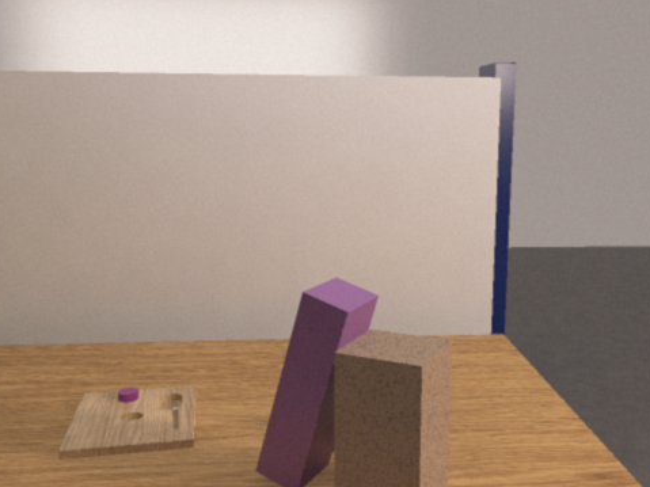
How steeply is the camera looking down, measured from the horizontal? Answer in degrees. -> 10
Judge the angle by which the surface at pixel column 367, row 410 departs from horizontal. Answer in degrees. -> 90
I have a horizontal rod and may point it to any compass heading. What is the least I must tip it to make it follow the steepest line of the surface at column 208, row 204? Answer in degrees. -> 90
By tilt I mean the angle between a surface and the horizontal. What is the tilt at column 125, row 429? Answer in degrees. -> 0
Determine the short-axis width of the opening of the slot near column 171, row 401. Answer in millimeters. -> 27
